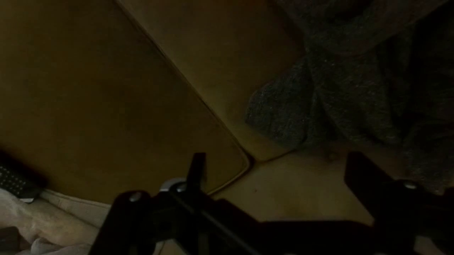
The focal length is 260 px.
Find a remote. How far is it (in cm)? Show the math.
Pixel: (16, 184)
Edges: (9, 192), (25, 164)
Span in pixels = sqrt((25 - 9)^2 + (192 - 164)^2) = 32 px
Real span ≈ 5.8 cm
Depth = focal length * real span / span in pixels = 260 * 5.8 / 32 = 47.1 cm
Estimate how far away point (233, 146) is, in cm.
51.4
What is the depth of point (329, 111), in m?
0.338
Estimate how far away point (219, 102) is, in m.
0.464
